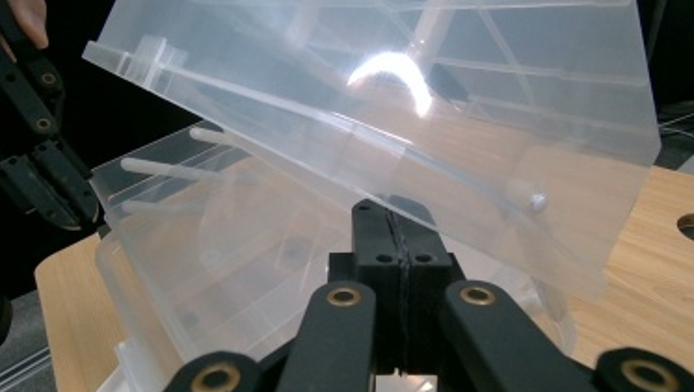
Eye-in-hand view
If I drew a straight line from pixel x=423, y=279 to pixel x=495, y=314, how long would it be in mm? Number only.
17
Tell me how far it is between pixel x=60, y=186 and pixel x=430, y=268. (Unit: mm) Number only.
196
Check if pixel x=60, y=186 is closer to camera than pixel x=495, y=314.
no
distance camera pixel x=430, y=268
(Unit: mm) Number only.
77
